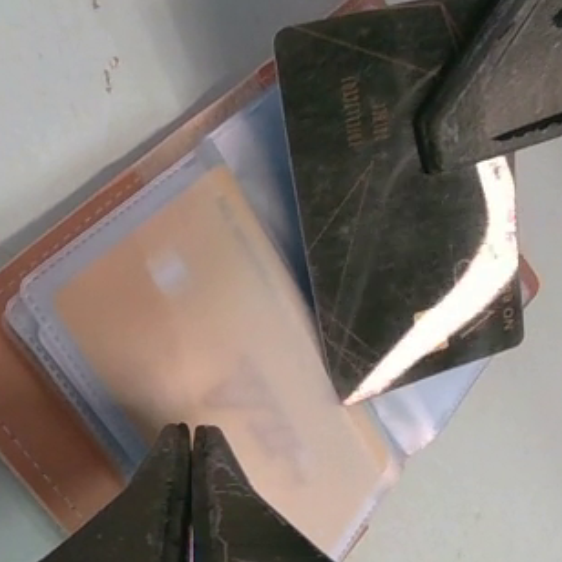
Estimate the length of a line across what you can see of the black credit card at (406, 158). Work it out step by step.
Physical size ≈ 8.3 cm
Opposite edges: (385, 10), (437, 371)
Size in the image = √((437 - 385)² + (371 - 10)²) = 365 px
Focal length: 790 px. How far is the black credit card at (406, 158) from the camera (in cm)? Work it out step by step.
Depth = focal length · physical size / size in the image = 790 · 8.3 / 365 = 18.0 cm
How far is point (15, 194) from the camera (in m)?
0.149
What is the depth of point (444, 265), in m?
0.183
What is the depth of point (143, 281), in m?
0.154
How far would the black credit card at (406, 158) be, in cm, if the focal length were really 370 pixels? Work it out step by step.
Depth = focal length · physical size / size in the image = 370 · 8.3 / 365 = 8.4 cm
